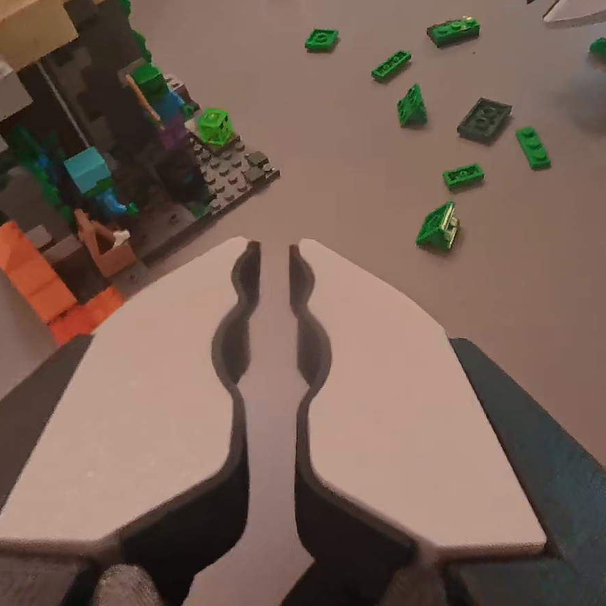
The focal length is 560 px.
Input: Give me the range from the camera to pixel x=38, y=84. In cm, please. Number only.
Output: 24.4
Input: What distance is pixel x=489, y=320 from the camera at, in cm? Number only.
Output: 21.4
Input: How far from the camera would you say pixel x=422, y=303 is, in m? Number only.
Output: 0.222
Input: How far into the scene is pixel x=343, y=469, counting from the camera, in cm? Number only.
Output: 7.3
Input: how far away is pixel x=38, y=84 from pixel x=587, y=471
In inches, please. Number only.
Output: 10.3
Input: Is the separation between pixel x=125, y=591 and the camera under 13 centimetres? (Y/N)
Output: Y.
